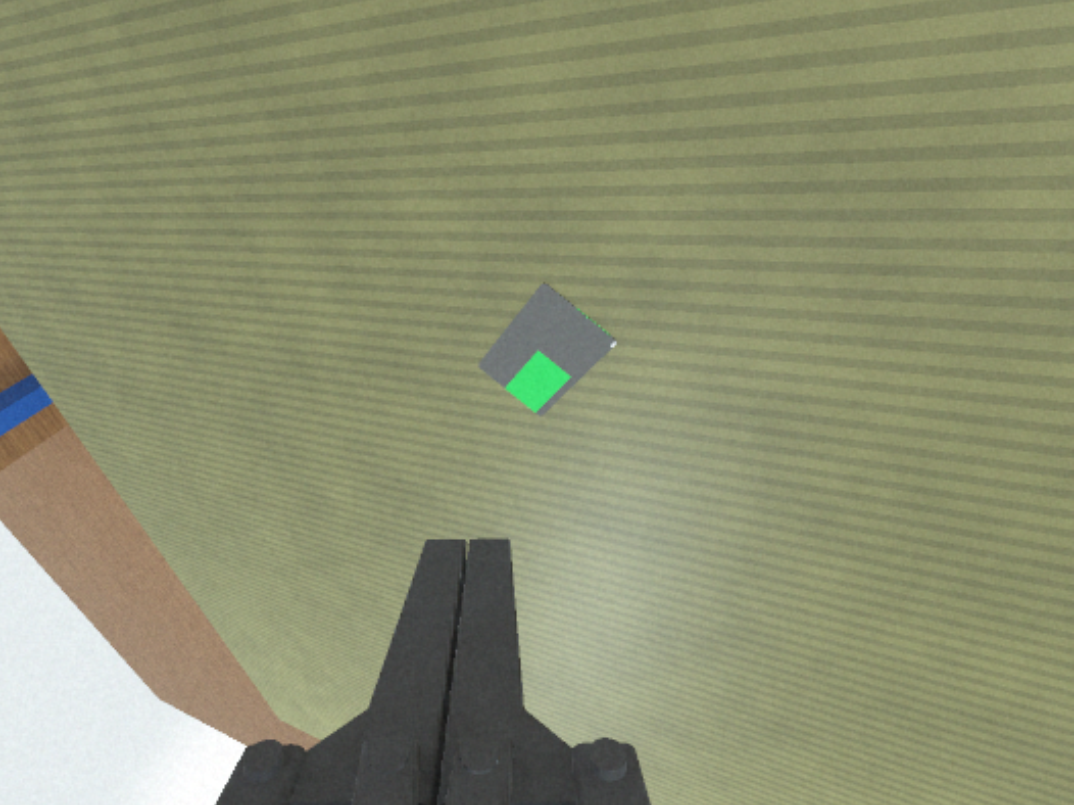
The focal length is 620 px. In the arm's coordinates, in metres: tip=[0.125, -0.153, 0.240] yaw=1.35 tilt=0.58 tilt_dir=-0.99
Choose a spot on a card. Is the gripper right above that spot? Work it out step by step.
Card: at (546, 350)
Where the gripper would land: (685, 203)
Error right in the picture ≈ -0.067 m
Error up in the picture ≈ -0.103 m
Picture right, in the arm's axes = (cos(yaw), sin(yaw)) = (cos(1.35), sin(1.35)) = (0.219, 0.976)
Picture up, in the arm's axes = (-sin(yaw), cos(yaw)) = (-0.976, 0.219)
Move = error right * picture right + error up * picture up = -0.067 * (0.219, 0.976) + (-0.103) * (-0.976, 0.219) = (0.086, -0.088) m
New position = tip + move = (0.125, -0.153) + (0.086, -0.088) = (0.211, -0.241) m
Length of the move = sqrt(0.086^2 + (-0.088)^2) = 0.123 m
Lined up (within 0.02 m)? 0.123 >= 0.02, so no
